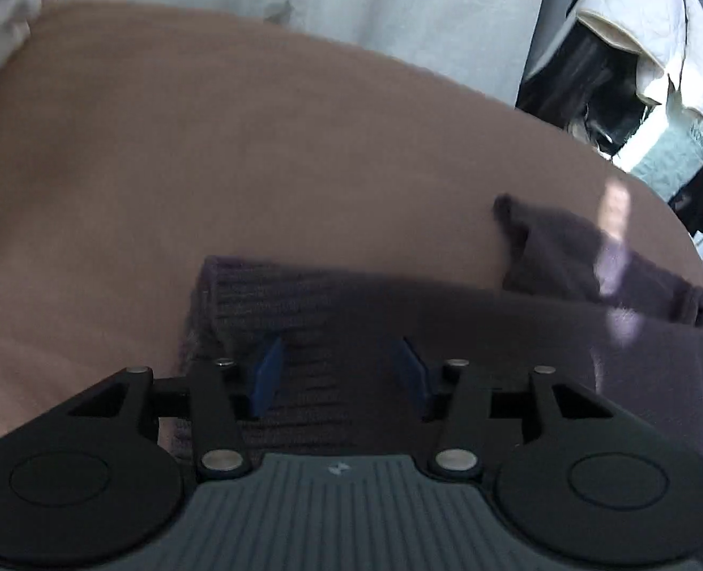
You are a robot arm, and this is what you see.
What's the camera depth reading for point (567, 384) in m?
Answer:
0.087
Which one is more in the foreground, point (572, 174) or point (10, 188)?
Answer:
point (10, 188)
Give me the range from the camera to point (206, 52). Give it in m.
Answer:
0.292
From the camera, how far is point (72, 318) in m?
Answer:
0.140
distance from camera to point (145, 77) in m?
Answer:
0.244
Distance of point (109, 406) from camera < 0.045 m? (yes/no)
Answer:
no
